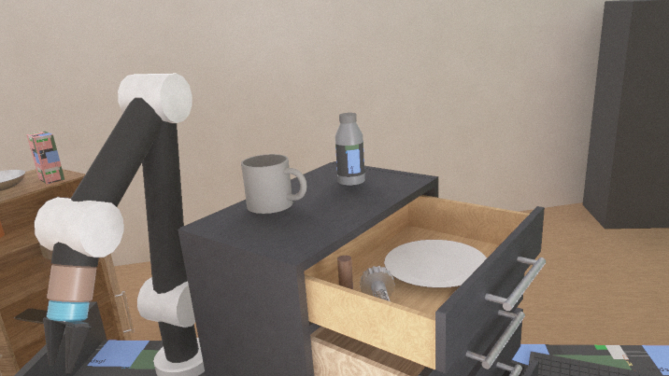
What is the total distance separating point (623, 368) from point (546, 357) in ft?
0.54

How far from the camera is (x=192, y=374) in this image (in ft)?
3.90

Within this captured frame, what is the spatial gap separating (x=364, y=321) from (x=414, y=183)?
0.34 m

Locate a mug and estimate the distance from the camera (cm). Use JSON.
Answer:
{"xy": [270, 183], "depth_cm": 79.9}

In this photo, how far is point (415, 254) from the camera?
0.83 meters

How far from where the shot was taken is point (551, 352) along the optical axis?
3.931ft

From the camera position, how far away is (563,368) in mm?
1120

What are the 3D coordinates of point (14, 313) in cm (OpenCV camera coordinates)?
(-127.9, 50.6, 207.0)

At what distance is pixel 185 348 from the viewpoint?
3.918 ft

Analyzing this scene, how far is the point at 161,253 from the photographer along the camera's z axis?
3.697ft

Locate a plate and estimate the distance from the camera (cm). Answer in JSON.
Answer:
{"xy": [434, 262], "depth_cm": 80.9}

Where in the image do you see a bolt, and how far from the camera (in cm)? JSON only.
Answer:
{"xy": [377, 283], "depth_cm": 70.2}

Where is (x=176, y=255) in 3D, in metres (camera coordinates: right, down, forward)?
(-0.348, 0.149, 1.139)

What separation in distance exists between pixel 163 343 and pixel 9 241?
103.9 cm

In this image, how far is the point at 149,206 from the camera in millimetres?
1115

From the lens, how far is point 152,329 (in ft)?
8.32

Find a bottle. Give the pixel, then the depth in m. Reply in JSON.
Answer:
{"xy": [349, 150], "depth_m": 0.895}
